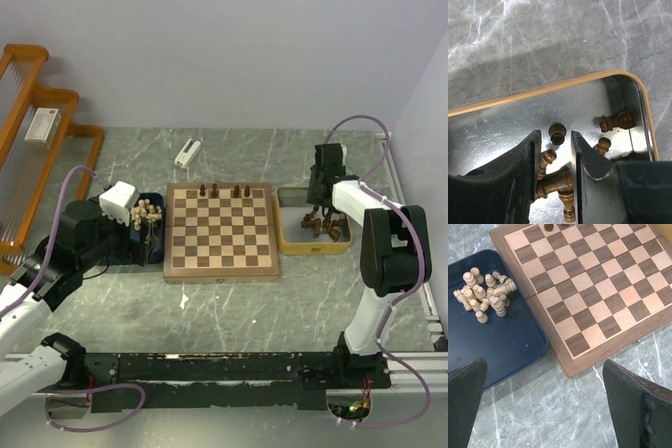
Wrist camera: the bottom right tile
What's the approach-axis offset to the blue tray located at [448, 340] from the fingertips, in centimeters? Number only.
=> 12.0
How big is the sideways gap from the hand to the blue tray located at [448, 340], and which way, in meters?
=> left by 0.165
